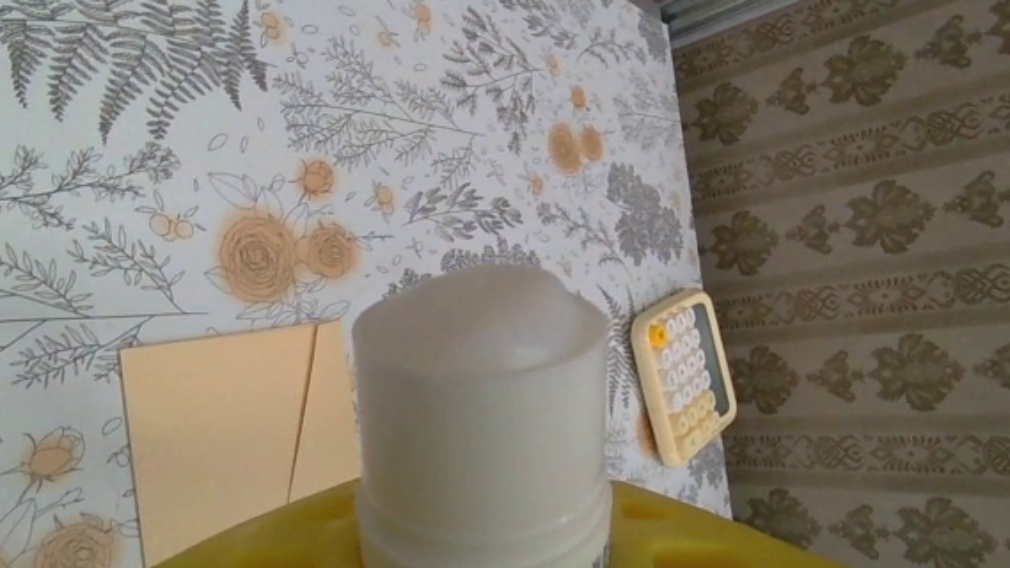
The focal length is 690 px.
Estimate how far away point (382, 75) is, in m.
0.41
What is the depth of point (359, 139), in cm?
38.8
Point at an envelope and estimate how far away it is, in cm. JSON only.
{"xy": [240, 419], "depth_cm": 30.8}
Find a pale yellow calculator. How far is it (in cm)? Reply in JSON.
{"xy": [677, 345], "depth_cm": 56.9}
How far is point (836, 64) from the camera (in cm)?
66.6
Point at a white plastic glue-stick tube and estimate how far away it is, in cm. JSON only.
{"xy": [483, 499], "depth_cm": 5.9}
